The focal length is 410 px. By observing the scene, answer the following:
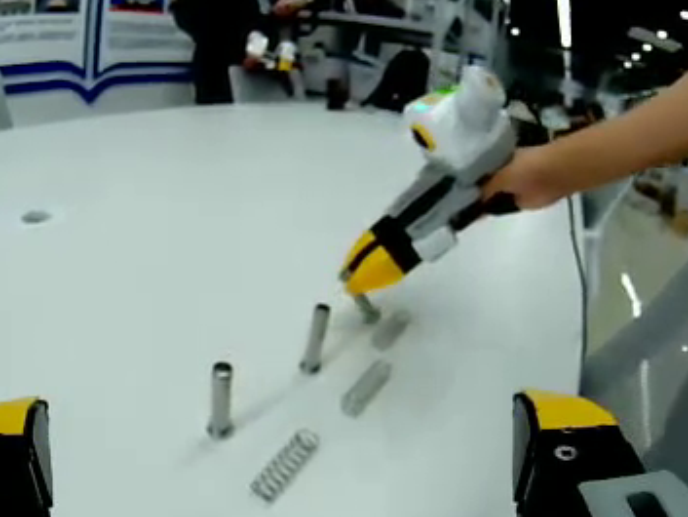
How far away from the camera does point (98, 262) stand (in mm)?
368

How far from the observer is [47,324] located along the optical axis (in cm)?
27.4

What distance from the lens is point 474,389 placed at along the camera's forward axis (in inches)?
12.69

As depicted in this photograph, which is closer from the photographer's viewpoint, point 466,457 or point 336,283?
point 466,457

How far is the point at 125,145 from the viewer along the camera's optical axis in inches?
28.97

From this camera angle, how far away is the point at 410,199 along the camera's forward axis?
1.166 feet

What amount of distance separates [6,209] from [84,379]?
1.121ft

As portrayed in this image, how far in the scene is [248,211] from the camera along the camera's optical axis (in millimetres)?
550

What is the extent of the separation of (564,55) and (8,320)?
552.7 centimetres

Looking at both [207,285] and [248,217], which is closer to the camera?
[207,285]

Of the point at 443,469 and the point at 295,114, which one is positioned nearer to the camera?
the point at 443,469

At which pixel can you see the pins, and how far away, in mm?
(223, 397), 220 mm

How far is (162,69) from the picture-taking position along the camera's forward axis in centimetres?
218.1

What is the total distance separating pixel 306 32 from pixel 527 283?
2.714 metres

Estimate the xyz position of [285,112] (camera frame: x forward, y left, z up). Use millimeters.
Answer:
(1366, 197, 510)

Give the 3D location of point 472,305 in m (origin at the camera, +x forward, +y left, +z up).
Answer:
(0.439, -0.142, -0.053)

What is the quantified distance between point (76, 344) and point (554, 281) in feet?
1.834

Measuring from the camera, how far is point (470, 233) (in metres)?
0.628
